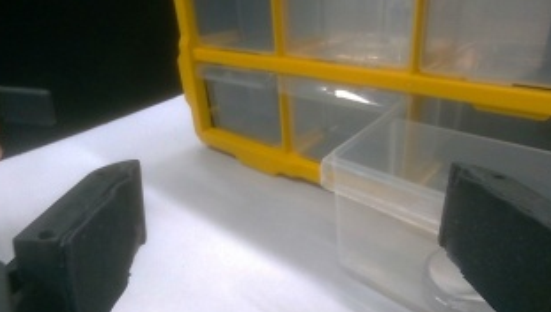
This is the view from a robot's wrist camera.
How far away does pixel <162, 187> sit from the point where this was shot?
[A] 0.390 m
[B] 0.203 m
A
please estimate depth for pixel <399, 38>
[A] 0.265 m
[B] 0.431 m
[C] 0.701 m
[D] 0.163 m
A
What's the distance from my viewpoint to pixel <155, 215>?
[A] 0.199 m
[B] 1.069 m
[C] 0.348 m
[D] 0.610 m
C
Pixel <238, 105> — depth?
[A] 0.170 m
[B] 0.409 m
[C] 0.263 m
B
